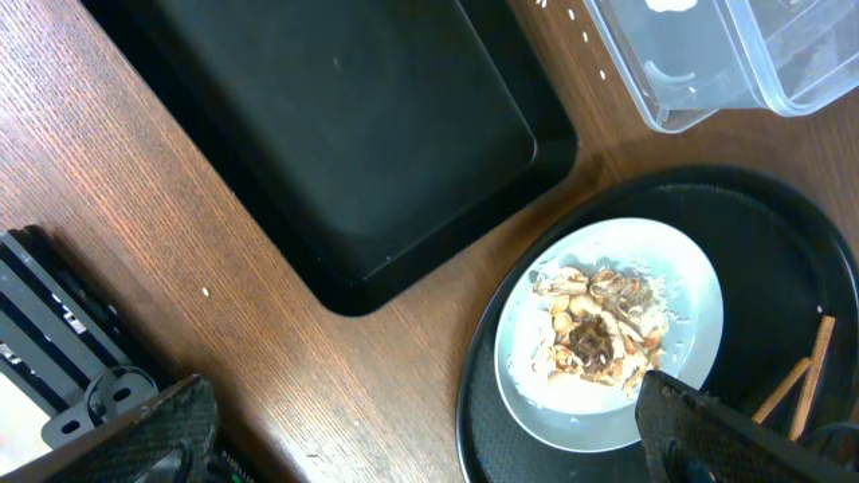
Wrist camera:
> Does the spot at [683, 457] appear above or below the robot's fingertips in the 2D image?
below
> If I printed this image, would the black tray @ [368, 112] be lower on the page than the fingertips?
no
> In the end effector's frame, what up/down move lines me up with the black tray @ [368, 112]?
up: 24 mm
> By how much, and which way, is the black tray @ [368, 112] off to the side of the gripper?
left: 40 mm
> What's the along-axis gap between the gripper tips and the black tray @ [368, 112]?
around 219 mm
